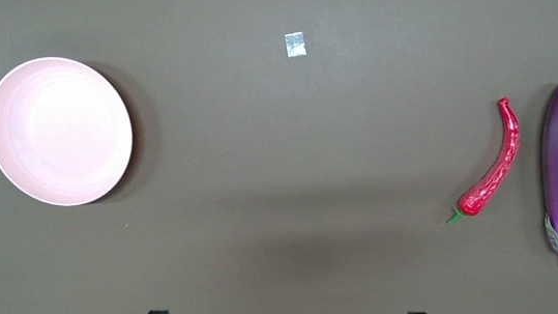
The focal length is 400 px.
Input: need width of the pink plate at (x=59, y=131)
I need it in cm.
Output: roughly 19.8 cm
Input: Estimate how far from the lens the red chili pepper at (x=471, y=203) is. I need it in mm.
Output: The camera is 526 mm from the red chili pepper at (x=471, y=203).
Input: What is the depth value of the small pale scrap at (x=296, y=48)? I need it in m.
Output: The camera is 0.524 m from the small pale scrap at (x=296, y=48).
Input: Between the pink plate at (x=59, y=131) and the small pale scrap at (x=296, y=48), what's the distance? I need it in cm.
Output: About 34.5 cm, straight-line.
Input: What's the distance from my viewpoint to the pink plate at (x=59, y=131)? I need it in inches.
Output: 21.6 in from the camera.
